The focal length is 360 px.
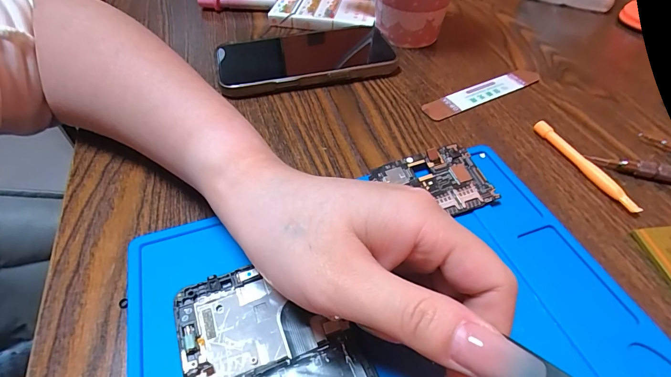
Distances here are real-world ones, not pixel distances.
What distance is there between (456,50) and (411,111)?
0.105 metres

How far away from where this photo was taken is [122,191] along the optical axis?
219 mm

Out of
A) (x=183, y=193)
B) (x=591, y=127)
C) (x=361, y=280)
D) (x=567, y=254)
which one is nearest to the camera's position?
(x=361, y=280)

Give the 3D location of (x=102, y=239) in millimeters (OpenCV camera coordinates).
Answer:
(-128, 28, 196)

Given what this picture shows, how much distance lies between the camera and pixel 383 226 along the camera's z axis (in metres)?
0.120

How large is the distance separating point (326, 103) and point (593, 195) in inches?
7.54

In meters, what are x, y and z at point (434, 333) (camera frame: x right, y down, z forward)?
(0.030, 0.044, 0.107)

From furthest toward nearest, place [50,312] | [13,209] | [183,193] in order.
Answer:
[13,209], [183,193], [50,312]

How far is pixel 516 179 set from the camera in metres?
0.228

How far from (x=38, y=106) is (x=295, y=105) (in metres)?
0.166

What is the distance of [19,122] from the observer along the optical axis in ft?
0.738

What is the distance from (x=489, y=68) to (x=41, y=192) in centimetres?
50.3

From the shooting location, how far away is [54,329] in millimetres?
165

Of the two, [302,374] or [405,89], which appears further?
[405,89]

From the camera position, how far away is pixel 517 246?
7.76 inches

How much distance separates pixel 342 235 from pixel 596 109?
26.9cm

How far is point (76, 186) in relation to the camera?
22.0 centimetres

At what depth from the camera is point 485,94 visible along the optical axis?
28.5 centimetres

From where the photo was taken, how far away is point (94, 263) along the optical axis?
0.613 ft

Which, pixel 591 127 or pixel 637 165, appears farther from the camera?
pixel 591 127

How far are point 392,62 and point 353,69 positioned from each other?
0.035 m

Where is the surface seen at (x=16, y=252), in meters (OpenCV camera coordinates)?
(-0.363, 0.073, 0.406)

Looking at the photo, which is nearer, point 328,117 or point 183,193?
point 183,193
